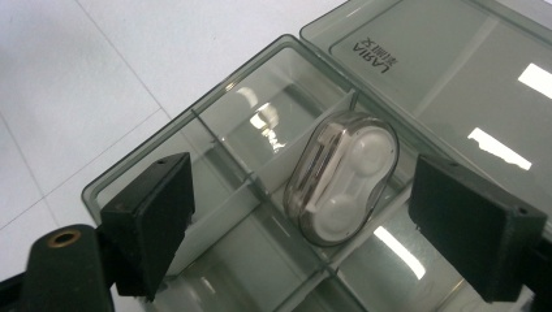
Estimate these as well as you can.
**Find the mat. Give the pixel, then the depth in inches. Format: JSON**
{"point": null, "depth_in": null}

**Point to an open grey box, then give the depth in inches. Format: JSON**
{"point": [215, 138], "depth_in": 6.9}

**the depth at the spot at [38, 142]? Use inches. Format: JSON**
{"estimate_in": 7.5}

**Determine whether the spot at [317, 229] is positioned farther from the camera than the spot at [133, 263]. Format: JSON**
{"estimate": true}

